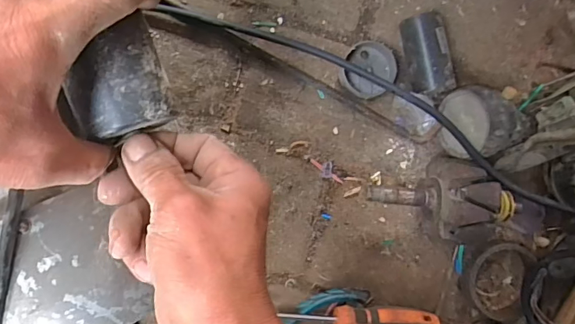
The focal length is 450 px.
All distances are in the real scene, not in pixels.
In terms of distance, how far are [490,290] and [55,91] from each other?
456 millimetres

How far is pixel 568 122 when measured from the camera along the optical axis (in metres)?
0.424

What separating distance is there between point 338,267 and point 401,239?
0.072 m

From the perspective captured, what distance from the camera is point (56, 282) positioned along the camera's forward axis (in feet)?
0.854

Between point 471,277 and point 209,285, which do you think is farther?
point 471,277

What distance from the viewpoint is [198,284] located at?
0.209 m

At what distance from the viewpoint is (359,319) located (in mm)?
440

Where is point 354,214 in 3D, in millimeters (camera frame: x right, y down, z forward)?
(68, 53, 466)

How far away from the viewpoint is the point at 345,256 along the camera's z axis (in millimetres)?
465

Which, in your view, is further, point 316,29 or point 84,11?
point 316,29

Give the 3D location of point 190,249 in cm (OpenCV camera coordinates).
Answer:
(-4.6, 4.1, 21.3)

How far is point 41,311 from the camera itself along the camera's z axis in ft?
0.857

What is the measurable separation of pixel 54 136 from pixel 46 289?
10.0 cm

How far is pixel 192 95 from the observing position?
17.50 inches

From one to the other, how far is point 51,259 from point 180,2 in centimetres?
27.9

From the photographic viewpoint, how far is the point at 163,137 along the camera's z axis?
26.7 cm

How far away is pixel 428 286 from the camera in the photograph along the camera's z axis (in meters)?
0.476

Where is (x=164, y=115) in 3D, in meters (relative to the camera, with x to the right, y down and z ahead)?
(-0.068, -0.025, 0.249)

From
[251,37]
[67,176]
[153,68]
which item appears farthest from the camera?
[251,37]

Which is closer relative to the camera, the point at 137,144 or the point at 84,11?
the point at 84,11

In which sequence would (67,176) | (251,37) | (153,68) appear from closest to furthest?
(67,176)
(153,68)
(251,37)

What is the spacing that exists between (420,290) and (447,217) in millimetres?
113

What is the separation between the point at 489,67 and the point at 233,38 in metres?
0.268
